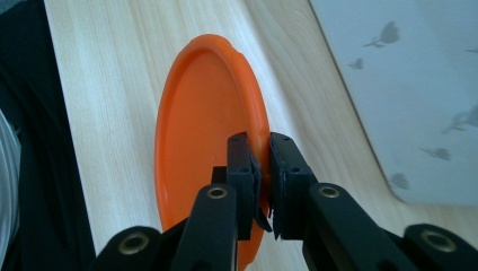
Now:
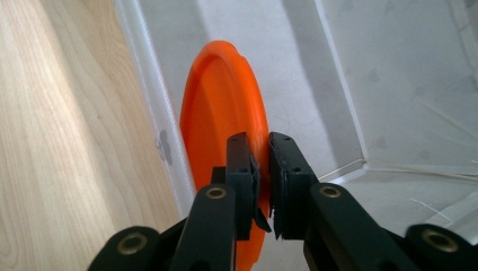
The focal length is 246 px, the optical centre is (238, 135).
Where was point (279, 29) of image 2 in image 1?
out of view
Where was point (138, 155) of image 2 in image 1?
[327, 113]
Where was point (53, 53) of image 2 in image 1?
[244, 19]
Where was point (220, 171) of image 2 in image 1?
on the gripper
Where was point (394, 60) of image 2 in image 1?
out of view
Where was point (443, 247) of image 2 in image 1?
on the gripper
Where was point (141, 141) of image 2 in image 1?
[329, 100]
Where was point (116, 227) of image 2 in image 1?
hidden
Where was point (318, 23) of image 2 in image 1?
out of view
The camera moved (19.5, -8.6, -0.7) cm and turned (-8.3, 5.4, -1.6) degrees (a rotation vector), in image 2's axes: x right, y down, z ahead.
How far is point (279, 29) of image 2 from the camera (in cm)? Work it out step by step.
Match in image 1: out of view, so can't triangulate
Depth by eye ≈ 34.9 cm
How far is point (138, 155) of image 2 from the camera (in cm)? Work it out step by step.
Match in image 1: (327, 113)
Lens distortion: small
Corrected for the turn = (327, 113) rotated by (8.3, -5.4, 1.6) degrees = (304, 80)
Disparity in x = 304 − 138 = 166 px
Pixels from centre = 304 − 238 = 66 px
Depth = (focal length × move right − pixels from centre × move ahead) ÷ disparity = (246 × 19.5 − 66 × (-0.7)) ÷ 166 = (4797 − (-46.2)) ÷ 166 = 4843.2 ÷ 166 = 29.2 cm
